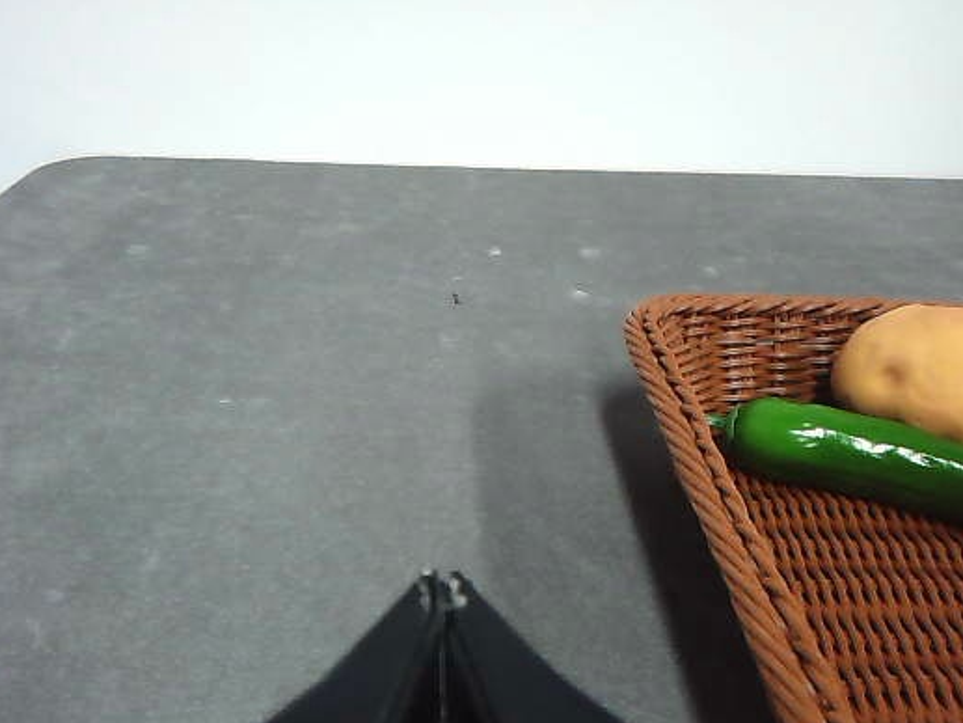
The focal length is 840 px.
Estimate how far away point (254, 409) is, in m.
0.398
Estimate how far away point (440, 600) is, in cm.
11.8
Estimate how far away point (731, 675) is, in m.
0.273
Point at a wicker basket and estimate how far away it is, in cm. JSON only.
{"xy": [881, 613], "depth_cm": 28.2}
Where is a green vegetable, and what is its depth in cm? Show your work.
Location: (814, 446)
Endpoints: (862, 496), (883, 419)
Span in pixels = √((883 - 862)² + (496 - 419)²) = 80 px
Real span ≈ 3.0 cm
Distance = focal length · real span / span in pixels = 840 · 3.0 / 80 = 31.5 cm
